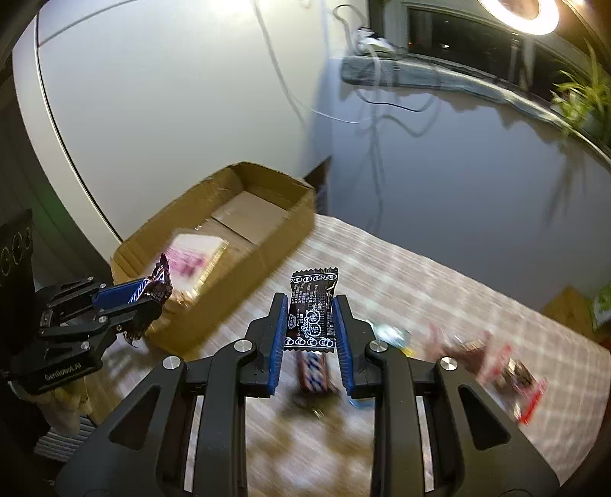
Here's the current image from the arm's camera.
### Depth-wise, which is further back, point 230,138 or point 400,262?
point 230,138

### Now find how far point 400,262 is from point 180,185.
35.7 cm

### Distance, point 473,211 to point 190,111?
71.2 cm

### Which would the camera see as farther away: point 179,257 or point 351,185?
point 351,185

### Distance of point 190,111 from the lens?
30.0 cm

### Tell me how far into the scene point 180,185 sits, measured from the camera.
34.7 cm

